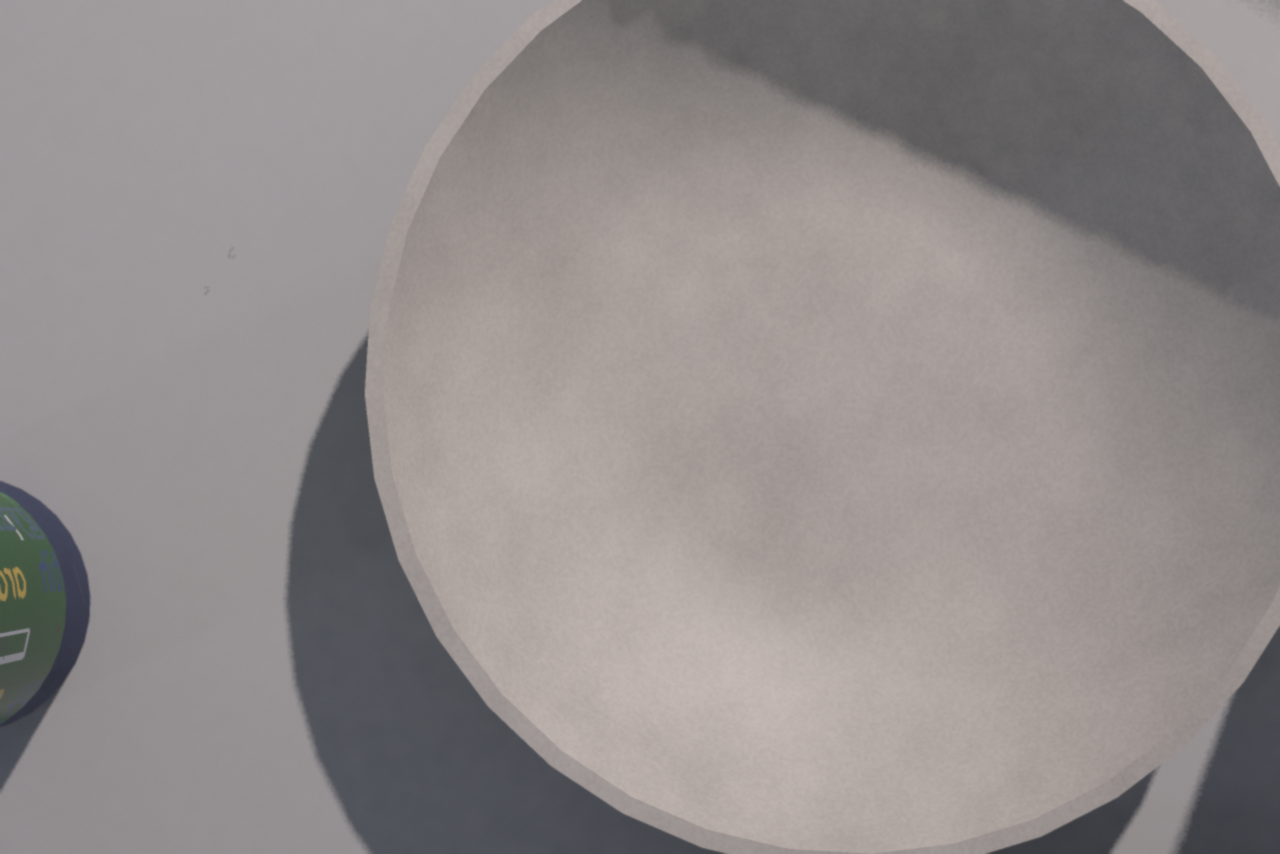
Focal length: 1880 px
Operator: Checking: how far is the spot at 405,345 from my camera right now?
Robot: About 31.2 centimetres.
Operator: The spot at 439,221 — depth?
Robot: About 31.5 centimetres.
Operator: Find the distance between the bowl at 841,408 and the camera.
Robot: About 34.0 centimetres.
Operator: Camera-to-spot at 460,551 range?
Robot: About 31.6 centimetres.
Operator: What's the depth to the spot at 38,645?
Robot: About 31.5 centimetres.
